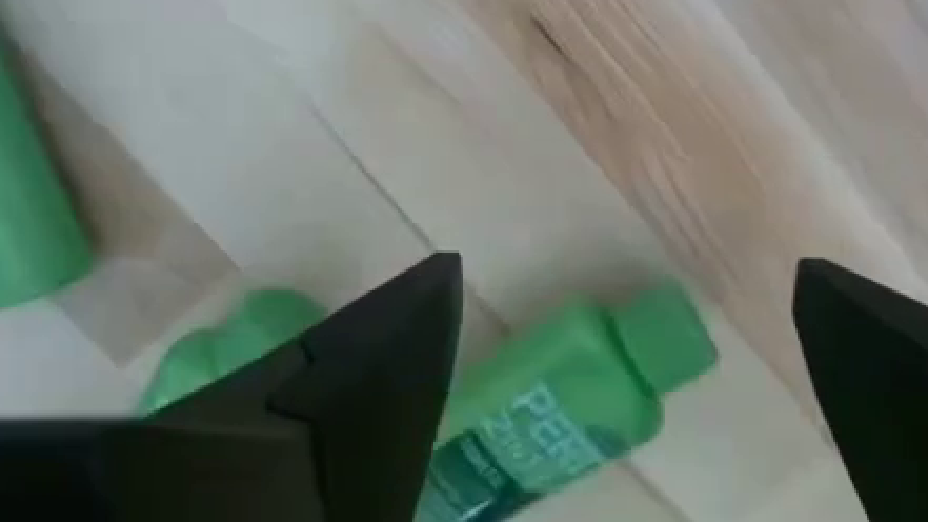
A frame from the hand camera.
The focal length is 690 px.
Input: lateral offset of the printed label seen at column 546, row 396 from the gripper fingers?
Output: About 1.5 cm left, I think.
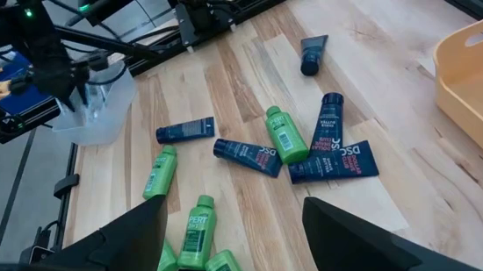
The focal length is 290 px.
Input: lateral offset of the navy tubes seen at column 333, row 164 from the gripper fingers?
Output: About 14.4 cm right, I think.
